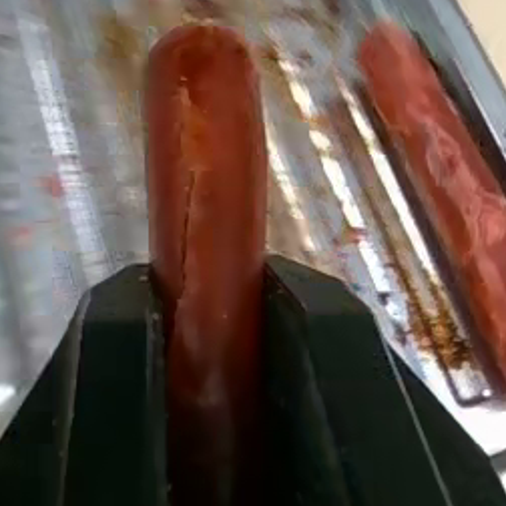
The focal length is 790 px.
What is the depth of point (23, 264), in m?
0.174
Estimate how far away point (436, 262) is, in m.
0.179
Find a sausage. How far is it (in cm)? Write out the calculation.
Location: (472, 219)
Opposite edges: (433, 224), (500, 192)
Size in pixels = √((500 - 433)² + (224 - 192)²) = 74 px
Physical size ≈ 1.6 cm
Distance = focal length · physical size / size in pixels = 790 · 1.6 / 74 = 17.1 cm
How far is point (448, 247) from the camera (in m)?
0.177
